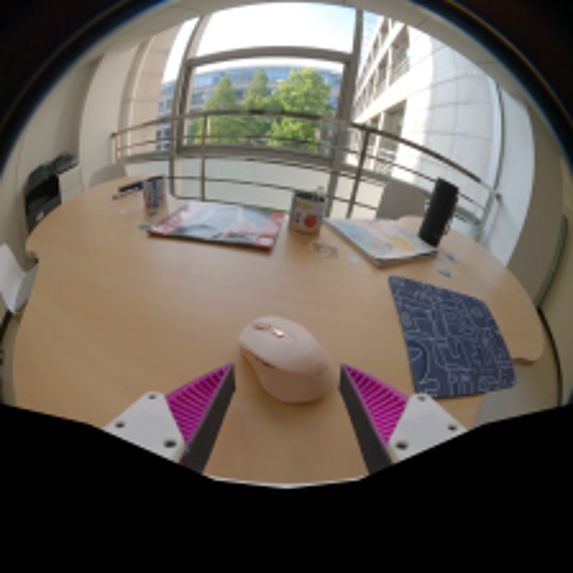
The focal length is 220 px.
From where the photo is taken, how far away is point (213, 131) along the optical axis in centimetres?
152.0

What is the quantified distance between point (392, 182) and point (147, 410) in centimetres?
148.2

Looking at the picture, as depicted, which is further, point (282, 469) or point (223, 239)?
point (223, 239)

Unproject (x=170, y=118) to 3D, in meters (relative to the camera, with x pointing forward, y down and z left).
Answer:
(1.429, -1.585, 1.110)

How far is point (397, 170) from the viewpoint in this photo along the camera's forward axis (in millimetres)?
1471

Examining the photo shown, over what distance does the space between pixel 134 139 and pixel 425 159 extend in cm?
290.8

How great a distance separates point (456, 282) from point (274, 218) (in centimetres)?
47.8

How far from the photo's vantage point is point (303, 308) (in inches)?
11.91

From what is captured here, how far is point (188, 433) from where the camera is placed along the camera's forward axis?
0.228 feet

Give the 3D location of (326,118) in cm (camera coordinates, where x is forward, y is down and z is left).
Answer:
(130.4, -124.4, -29.3)

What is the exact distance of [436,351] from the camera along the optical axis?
0.259 m

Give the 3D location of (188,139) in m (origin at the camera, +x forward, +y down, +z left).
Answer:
(1.619, -1.383, 0.934)

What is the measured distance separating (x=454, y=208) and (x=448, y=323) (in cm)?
42.1

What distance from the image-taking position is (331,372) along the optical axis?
22.0cm

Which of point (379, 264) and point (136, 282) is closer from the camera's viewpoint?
point (136, 282)

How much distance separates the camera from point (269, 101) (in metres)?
1.310

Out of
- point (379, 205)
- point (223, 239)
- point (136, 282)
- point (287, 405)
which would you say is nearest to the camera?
point (287, 405)

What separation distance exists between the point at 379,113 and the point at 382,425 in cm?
198.5

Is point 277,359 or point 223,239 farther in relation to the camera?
point 223,239

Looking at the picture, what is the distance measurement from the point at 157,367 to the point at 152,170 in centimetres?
245.0

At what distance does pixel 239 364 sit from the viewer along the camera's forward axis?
223 mm

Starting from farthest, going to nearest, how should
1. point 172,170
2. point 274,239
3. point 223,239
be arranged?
point 172,170, point 274,239, point 223,239

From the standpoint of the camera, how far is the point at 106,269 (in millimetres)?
303
